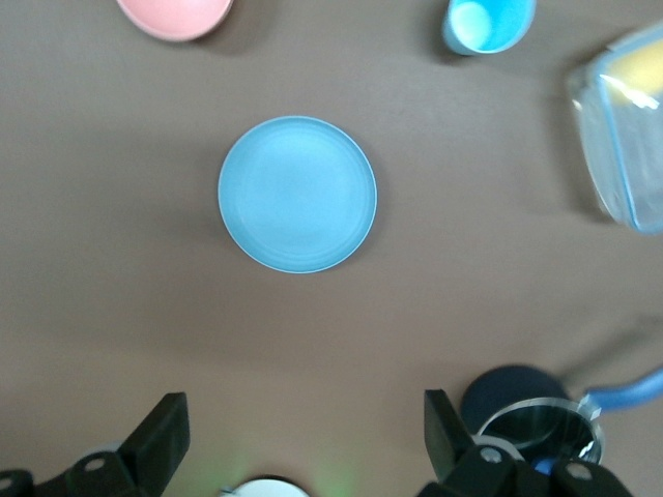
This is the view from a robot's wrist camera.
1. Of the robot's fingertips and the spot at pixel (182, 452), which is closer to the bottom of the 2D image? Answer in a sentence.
The spot at pixel (182, 452) is closer to the bottom edge than the robot's fingertips.
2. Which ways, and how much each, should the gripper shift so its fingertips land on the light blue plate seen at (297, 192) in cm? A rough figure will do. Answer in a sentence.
The three-part move needed to put the fingertips on the light blue plate is 3 centimeters left, 9 centimeters up and 37 centimeters forward.
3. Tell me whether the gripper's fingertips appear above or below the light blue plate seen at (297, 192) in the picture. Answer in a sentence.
In the picture, the gripper's fingertips are below the light blue plate seen at (297, 192).
